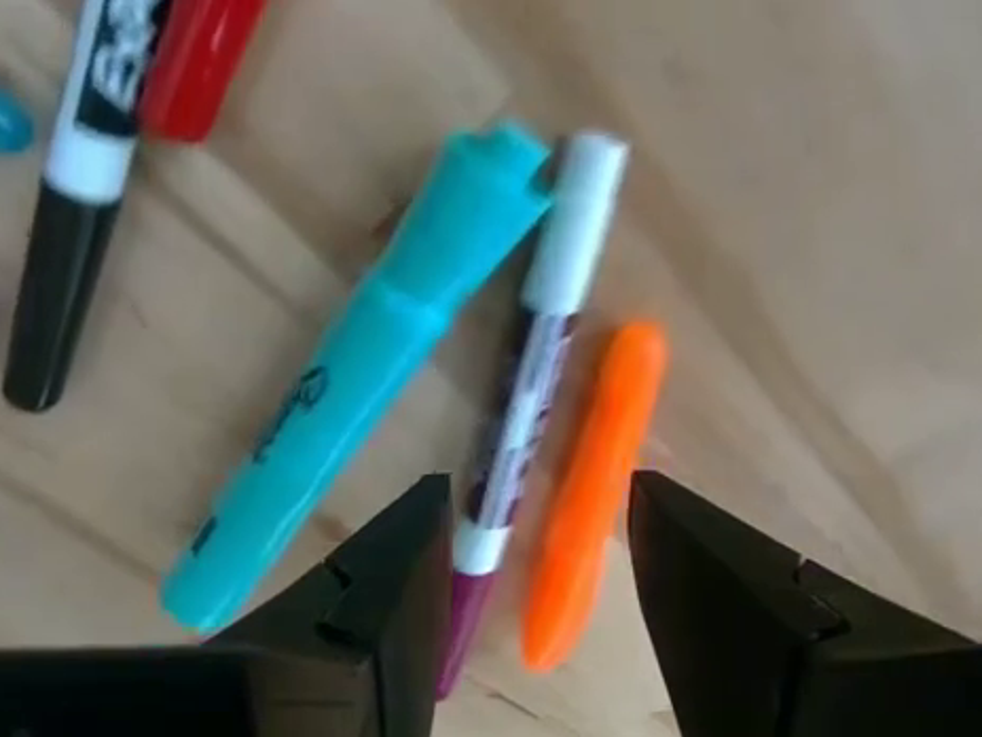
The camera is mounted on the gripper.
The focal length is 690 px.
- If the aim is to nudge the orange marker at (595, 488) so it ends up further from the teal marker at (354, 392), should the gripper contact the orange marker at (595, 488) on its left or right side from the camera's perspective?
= left
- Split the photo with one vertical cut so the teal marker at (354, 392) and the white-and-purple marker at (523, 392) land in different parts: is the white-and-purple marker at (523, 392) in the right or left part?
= right
